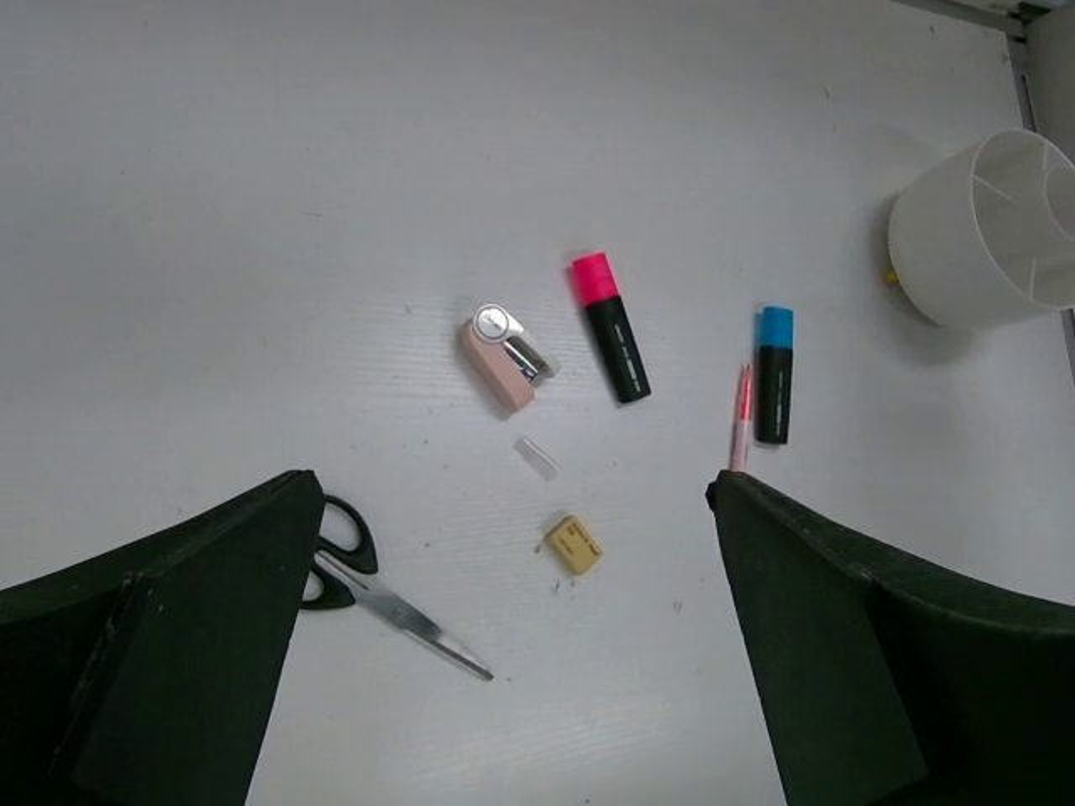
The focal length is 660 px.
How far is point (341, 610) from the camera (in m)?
0.376
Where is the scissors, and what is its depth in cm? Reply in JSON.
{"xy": [345, 571], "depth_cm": 37.5}
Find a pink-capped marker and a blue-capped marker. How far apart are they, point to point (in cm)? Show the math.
Pink-capped marker: pixel (744, 398), depth ≈ 49.4 cm
Blue-capped marker: pixel (778, 319), depth ≈ 50.1 cm
Difference across the image ≈ 6.7 cm
Depth difference = 50.1 - 49.4 = 0.7 cm
Total distance = √(difference across the image² + depth difference²) = √(6.7² + 0.7²) = 6.7 cm
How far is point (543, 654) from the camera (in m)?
0.412
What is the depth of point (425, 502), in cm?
40.3
